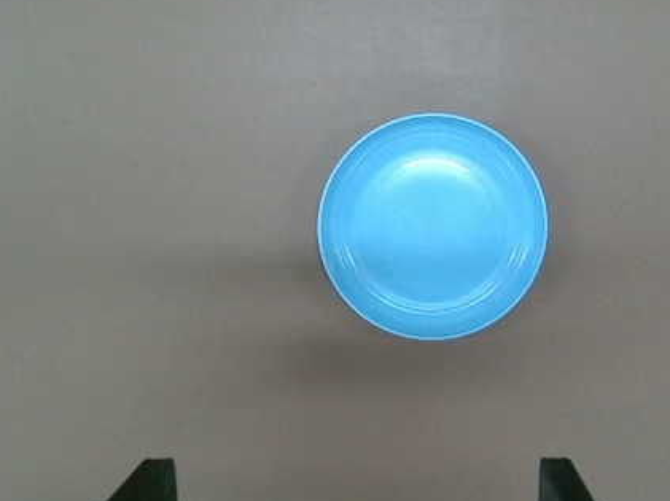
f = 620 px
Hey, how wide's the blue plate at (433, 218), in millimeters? 198
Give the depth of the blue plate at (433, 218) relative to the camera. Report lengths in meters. 0.550
